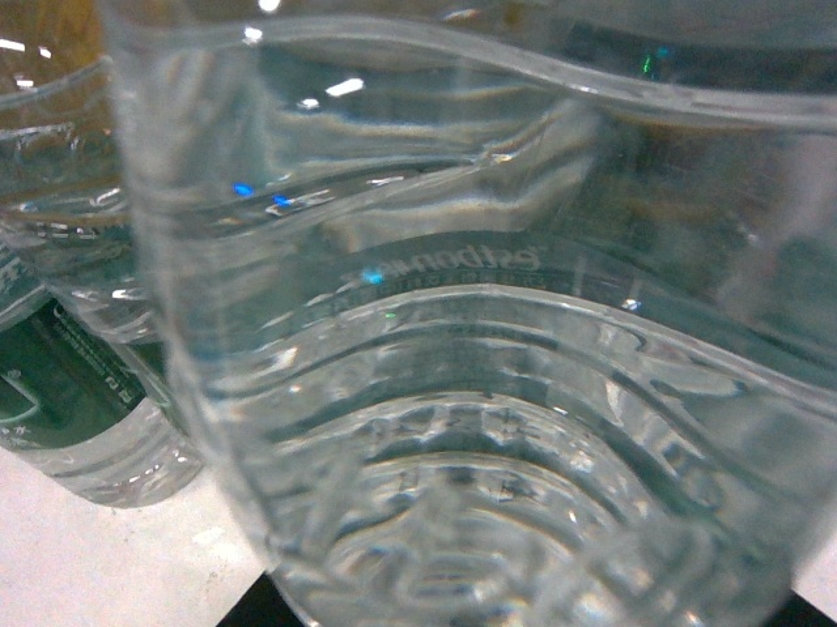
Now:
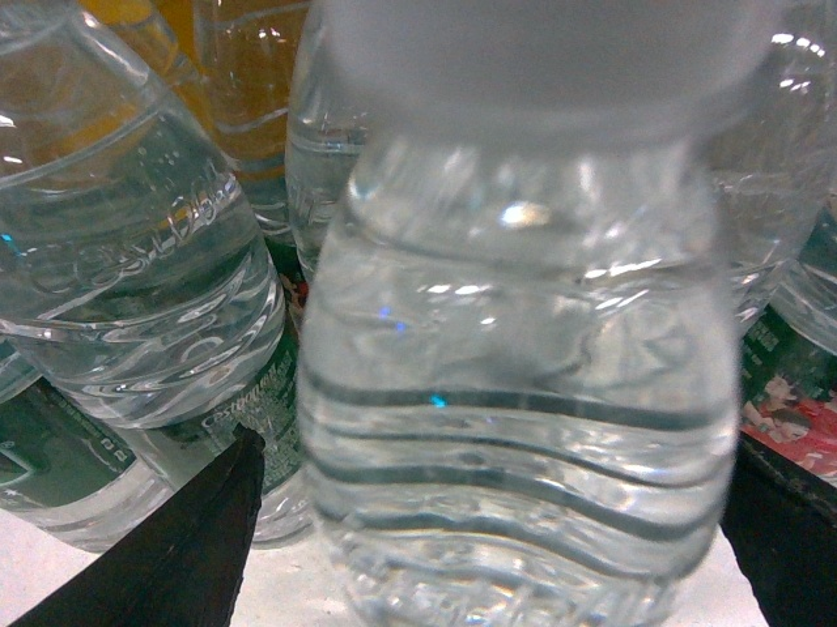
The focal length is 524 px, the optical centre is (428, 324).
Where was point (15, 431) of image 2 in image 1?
[19, 360]
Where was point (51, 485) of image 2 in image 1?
[58, 423]
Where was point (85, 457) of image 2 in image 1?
[90, 395]
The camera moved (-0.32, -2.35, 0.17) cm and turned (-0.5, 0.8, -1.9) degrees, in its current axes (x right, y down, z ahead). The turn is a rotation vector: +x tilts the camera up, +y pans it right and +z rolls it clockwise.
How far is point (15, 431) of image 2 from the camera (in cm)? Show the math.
Match in image 1: (19, 360)
Lens distortion: small
Corrected for the turn = (19, 360) rotated by (0.5, -0.8, 1.9) degrees = (6, 342)
Parallax in y = 342 - 431 = -89 px
Pixels from centre = 342 - 324 = 18 px
Depth = (focal length * move down - pixels from centre * move ahead) / parallax = (524 * (-2.35) - 18 * 0.17) / (-89) = (-1231.4 - 3.06) / (-89) = -1234.46 / (-89) = 13.9 cm
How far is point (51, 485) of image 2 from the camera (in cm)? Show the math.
Match in image 1: (58, 423)
Lens distortion: small
Corrected for the turn = (58, 423) rotated by (0.5, -0.8, 1.9) degrees = (44, 407)
Parallax in y = 407 - 485 = -78 px
Pixels from centre = 407 - 324 = 83 px
Depth = (focal length * move down - pixels from centre * move ahead) / parallax = (524 * (-2.35) - 83 * 0.17) / (-78) = (-1231.4 - 14.11) / (-78) = -1245.51 / (-78) = 16.0 cm
